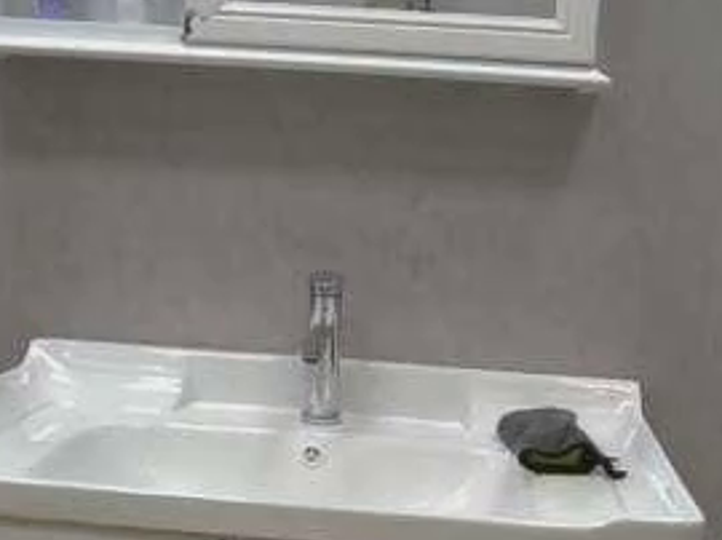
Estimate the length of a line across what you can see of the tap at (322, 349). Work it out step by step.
Real size ≈ 19.0 cm
Opposite edges: (321, 424), (324, 271)
Apparent size = √((324 − 321)² + (424 − 271)²) = 153 px
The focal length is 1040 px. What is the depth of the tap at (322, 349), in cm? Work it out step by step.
Distance = focal length × real size ÷ apparent size = 1040 × 19.0 ÷ 153 = 129.2 cm
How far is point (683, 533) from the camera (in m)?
0.90
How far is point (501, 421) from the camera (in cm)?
127.5
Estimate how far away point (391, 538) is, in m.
0.90
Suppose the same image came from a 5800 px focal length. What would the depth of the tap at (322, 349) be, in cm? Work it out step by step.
Distance = focal length × real size ÷ apparent size = 5800 × 19.0 ÷ 153 = 720.3 cm
